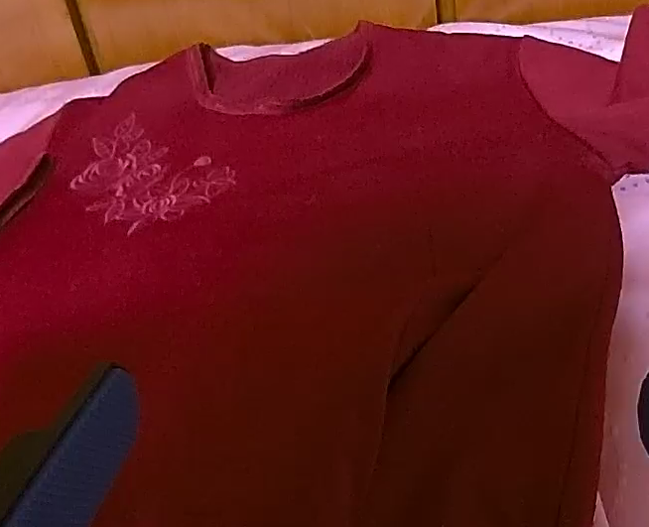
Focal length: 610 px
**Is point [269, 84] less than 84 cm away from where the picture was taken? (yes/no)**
Yes

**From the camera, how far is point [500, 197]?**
33.4 cm

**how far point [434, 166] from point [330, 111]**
9.5 cm

